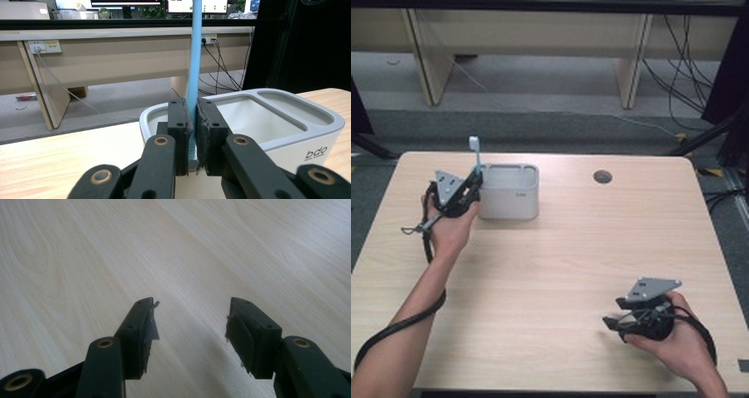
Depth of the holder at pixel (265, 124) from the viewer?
0.6 feet
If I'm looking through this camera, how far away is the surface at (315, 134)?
0.4 feet
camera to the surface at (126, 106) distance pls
6.1 feet
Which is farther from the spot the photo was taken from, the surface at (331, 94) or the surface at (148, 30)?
the surface at (148, 30)
